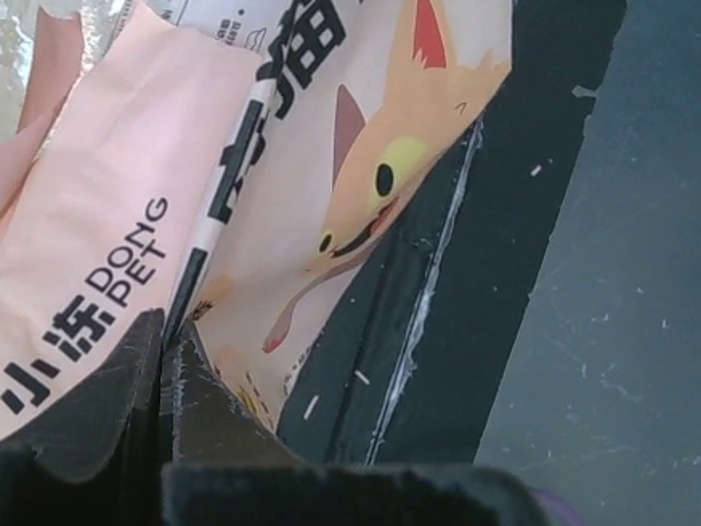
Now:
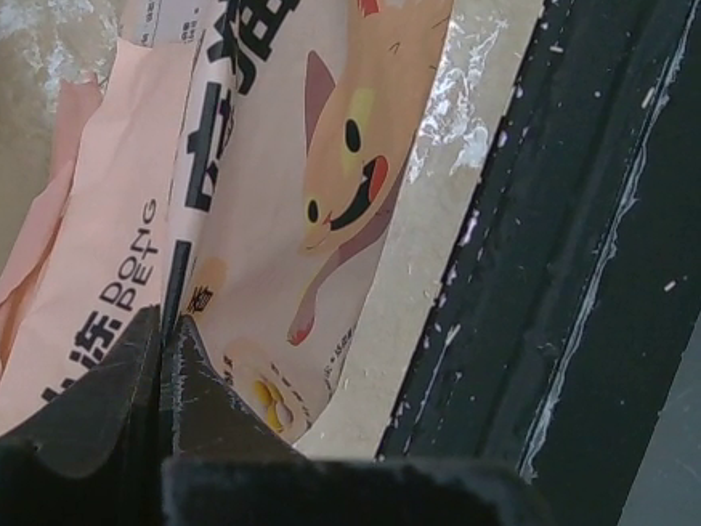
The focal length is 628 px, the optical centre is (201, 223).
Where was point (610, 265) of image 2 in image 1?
[478, 154]
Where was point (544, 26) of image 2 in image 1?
out of view
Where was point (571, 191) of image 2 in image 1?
hidden
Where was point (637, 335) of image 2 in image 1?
[507, 221]
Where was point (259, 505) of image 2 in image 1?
on the gripper
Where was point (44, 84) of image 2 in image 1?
out of view
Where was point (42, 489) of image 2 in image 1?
on the gripper
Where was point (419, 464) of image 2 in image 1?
on the gripper
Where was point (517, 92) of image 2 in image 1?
out of view
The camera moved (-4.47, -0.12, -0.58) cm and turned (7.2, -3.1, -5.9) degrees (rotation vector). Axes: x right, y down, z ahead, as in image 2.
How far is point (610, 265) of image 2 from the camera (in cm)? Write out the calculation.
Match in image 1: (478, 154)
Lens distortion: small
With the camera's turn undone = (478, 154) rotated by (-7.2, 3.1, 5.9) degrees = (520, 264)
Parallax in x = 520 - 610 = -90 px
Pixels from centre = 520 - 201 = 319 px
Depth = (focal length · move right - pixels from centre · move ahead) / parallax = (628 · (-4.47) - 319 · (-0.58)) / (-90) = (-2807.16 - (-185.02)) / (-90) = -2622.14 / (-90) = 29.1 cm
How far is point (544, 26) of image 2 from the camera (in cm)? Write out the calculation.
Match in image 1: out of view, so can't triangulate
Depth by eye ≈ 29.4 cm
